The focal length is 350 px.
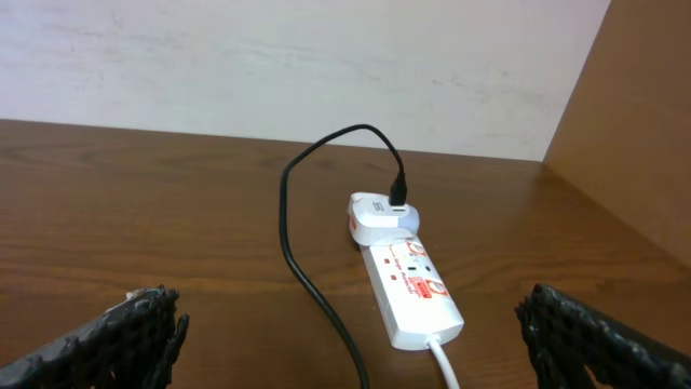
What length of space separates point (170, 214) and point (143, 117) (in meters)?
0.251

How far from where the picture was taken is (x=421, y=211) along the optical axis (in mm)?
480

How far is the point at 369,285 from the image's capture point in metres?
0.338

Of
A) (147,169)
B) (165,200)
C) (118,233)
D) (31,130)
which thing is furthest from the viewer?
(31,130)

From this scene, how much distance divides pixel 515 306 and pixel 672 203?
333 mm

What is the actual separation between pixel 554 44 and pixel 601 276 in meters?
0.405

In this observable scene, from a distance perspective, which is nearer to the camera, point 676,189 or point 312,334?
point 312,334

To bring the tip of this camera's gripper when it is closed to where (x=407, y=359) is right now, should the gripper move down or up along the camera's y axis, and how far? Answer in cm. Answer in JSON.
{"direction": "down", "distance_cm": 9.6}

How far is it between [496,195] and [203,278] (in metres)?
0.448

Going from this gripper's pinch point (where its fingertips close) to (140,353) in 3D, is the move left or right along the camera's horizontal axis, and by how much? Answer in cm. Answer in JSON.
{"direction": "left", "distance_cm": 4.6}

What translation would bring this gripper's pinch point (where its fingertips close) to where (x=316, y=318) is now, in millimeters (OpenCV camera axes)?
(-21, 71, 202)

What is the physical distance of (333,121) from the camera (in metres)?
0.607

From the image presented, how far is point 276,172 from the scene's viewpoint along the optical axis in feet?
1.663

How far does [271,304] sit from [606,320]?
0.268m

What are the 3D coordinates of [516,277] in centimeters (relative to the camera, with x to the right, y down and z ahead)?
(19.4, 9.3, 38.7)

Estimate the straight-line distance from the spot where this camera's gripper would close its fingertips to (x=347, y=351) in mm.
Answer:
199

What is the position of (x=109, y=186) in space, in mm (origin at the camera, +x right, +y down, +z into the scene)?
(-279, -8, 416)

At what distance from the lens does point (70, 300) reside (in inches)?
10.82

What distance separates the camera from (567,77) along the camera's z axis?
636mm

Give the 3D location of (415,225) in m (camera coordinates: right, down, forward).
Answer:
(0.076, 0.034, 0.368)

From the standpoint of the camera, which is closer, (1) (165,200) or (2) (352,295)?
(2) (352,295)

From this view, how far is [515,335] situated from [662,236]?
14.08 inches

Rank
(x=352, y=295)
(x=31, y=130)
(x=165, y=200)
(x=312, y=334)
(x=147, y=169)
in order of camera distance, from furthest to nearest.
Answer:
1. (x=31, y=130)
2. (x=147, y=169)
3. (x=165, y=200)
4. (x=352, y=295)
5. (x=312, y=334)

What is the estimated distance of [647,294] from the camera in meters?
0.397

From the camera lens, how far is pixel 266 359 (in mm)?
257

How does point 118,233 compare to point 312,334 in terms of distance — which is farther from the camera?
point 118,233

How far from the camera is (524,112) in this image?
0.661 m
